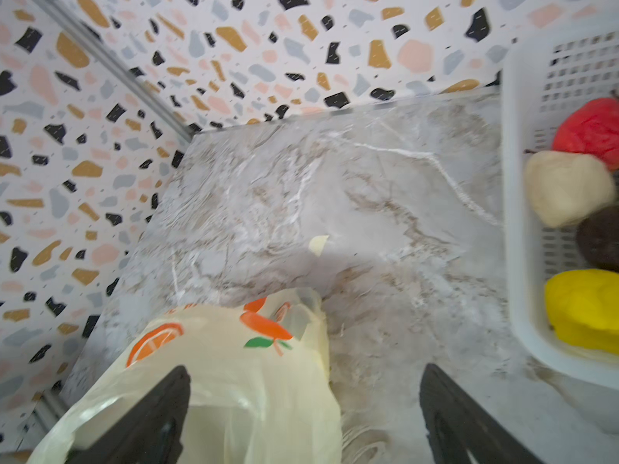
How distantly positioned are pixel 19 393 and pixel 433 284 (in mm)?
888

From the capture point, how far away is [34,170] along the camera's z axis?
56.4 centimetres

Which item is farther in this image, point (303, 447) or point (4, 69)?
point (4, 69)

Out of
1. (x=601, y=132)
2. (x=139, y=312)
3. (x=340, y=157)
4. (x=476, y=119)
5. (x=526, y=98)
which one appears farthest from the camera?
(x=139, y=312)

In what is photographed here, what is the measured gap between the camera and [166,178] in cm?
81.1

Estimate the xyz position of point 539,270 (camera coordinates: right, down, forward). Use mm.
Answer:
(254, 39, 291)

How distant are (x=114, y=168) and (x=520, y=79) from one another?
2.829 ft

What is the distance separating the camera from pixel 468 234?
346 millimetres

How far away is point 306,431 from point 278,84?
59.9 centimetres

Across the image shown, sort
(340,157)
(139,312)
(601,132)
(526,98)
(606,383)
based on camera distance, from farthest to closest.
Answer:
(139,312) > (340,157) > (526,98) > (601,132) > (606,383)

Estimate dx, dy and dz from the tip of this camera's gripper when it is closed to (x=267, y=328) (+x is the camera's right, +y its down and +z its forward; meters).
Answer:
(-0.038, 0.038, 0.157)

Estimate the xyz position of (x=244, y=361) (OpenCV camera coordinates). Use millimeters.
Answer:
(-51, 96, 206)

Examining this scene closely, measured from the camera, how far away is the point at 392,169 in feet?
1.440

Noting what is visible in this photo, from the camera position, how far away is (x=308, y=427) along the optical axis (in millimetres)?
197

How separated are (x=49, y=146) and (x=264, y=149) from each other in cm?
48.3

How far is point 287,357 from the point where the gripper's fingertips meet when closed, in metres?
0.142

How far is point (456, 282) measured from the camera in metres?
0.329

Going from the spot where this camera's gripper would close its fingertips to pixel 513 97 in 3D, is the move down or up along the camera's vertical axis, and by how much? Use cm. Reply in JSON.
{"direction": "up", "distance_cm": 18.7}

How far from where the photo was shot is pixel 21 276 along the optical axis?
56.2 centimetres

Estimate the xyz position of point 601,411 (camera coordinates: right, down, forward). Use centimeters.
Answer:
(26.3, 15.1, 23.7)

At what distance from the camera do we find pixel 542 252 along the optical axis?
29.8cm

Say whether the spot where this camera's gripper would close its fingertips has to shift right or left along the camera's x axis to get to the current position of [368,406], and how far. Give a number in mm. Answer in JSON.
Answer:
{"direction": "right", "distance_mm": 73}

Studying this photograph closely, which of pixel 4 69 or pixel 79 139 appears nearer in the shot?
pixel 4 69

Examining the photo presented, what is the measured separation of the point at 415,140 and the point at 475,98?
0.360 feet

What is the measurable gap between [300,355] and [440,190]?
30.0 centimetres

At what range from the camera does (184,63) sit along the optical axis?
601mm

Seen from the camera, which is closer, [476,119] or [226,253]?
[476,119]
